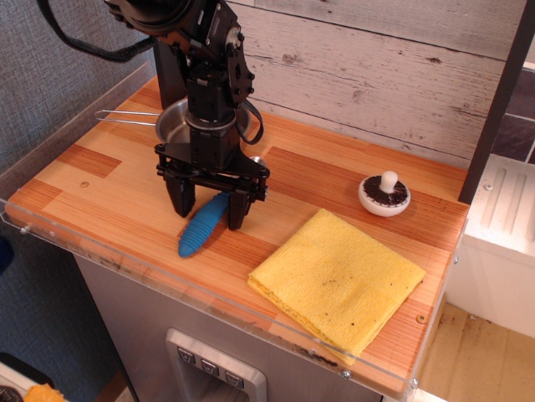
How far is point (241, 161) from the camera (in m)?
0.434
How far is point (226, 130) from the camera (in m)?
0.409
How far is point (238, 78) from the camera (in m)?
0.382
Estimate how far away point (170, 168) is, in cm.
44.3
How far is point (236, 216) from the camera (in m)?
0.448
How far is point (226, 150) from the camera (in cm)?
42.3
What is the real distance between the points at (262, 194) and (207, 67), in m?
0.115
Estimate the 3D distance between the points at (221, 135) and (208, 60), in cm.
6.9
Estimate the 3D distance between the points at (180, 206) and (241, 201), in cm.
6.4
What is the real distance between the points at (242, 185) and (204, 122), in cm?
6.7
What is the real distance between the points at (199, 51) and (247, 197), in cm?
14.4
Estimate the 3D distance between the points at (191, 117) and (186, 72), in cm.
3.4
